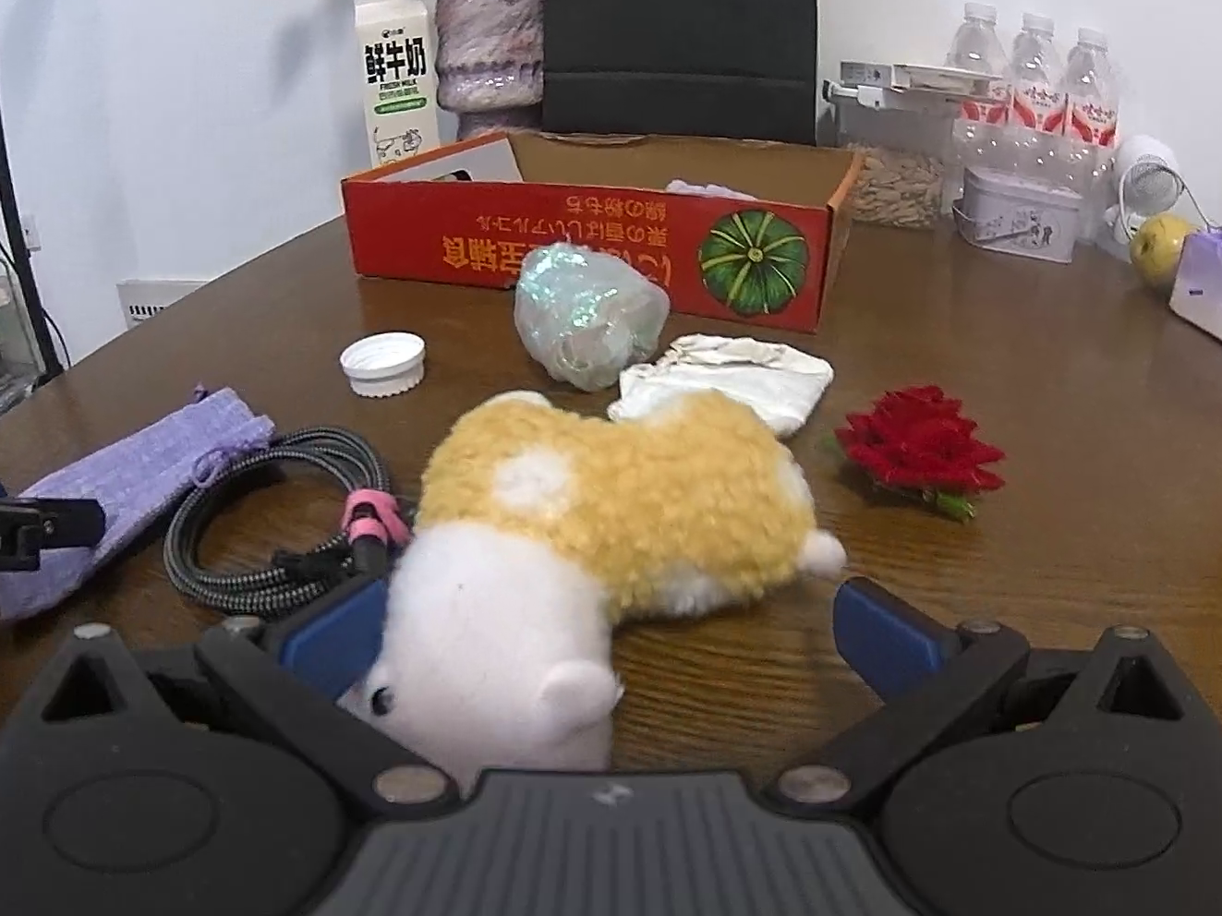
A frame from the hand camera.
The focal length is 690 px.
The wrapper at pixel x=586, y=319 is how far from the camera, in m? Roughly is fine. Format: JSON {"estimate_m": 0.28}
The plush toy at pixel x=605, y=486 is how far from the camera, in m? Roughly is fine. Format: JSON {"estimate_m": 0.14}
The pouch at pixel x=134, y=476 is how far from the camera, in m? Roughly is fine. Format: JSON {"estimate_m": 0.23}
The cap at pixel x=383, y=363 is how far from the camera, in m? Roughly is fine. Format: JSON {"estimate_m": 0.30}
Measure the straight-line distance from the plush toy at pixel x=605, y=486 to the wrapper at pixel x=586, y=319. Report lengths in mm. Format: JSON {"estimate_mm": 149}
